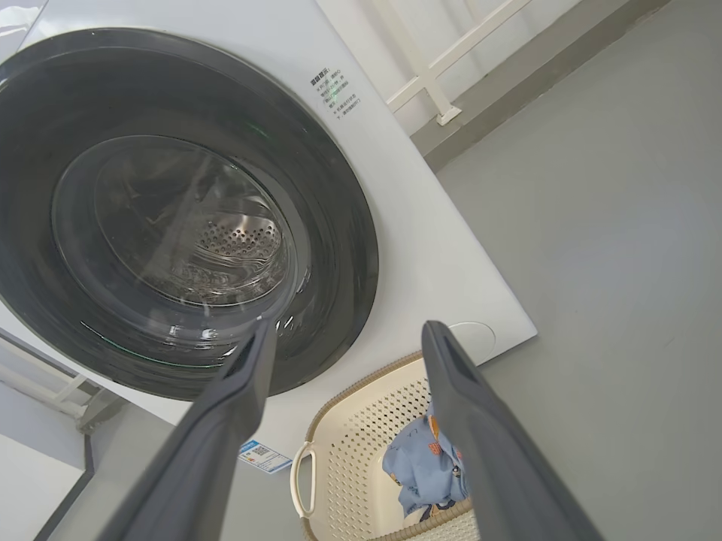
does the surface at (338, 447) sit closer to the lens than the surface at (654, 311) does
(yes/no)
Answer: No
Which is closer to the camera if you compare the surface at (360, 441) and the surface at (338, 302)?
Answer: The surface at (338, 302)
Which object has the greater depth, the surface at (167, 99) or the surface at (465, 172)?
Answer: The surface at (465, 172)
Say how far the surface at (338, 447) is from the surface at (465, 172).
Answer: 30.8 inches
Give the depth of the surface at (71, 336) relative to the camera.
Answer: 18.0 inches
